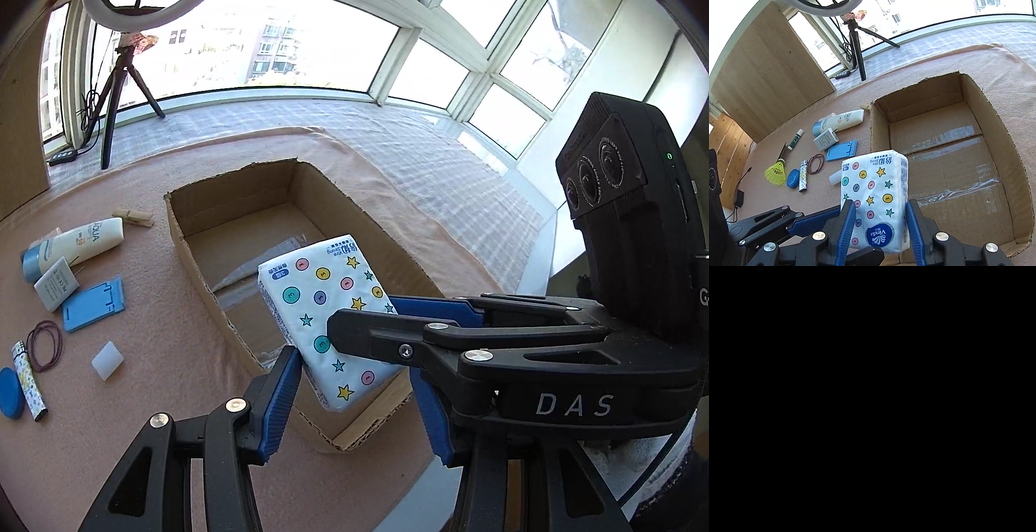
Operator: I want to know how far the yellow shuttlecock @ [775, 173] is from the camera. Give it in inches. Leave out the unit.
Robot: 16.1
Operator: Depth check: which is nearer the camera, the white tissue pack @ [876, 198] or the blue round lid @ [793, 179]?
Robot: white tissue pack
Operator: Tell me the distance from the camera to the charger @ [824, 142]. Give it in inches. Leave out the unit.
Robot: 14.6
